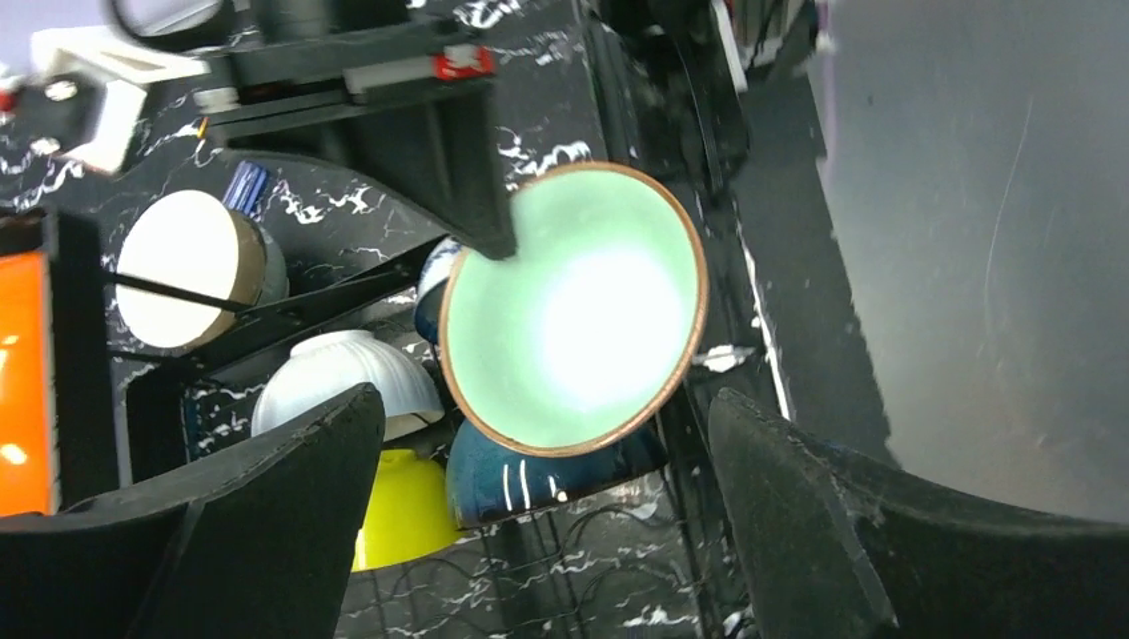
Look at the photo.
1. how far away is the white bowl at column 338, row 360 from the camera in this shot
approximately 34 cm
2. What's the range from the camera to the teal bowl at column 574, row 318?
approximately 26 cm
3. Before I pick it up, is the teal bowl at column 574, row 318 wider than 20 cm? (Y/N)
N
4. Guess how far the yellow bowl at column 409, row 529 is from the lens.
approximately 32 cm
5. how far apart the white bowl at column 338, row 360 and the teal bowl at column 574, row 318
approximately 16 cm
